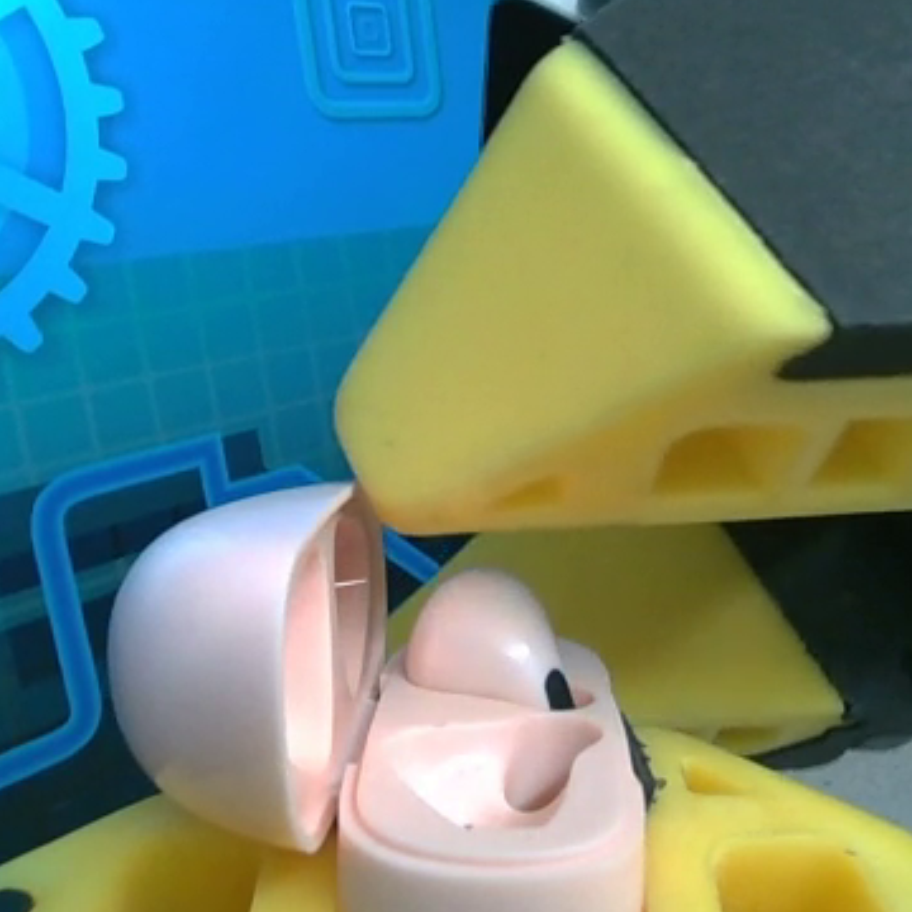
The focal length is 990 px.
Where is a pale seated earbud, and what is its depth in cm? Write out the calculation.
Position in the image: (482, 634)
Opposite edges: (416, 622), (556, 646)
Size in pixels = √((556 − 416)² + (646 − 622)²) = 142 px
Physical size ≈ 1.2 cm
Depth = focal length × physical size / size in pixels = 990 × 1.2 / 142 = 8.4 cm
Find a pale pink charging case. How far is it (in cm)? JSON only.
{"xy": [548, 910], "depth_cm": 5.6}
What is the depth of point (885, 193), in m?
0.068
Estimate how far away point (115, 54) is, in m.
0.541
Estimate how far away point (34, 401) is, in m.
0.519
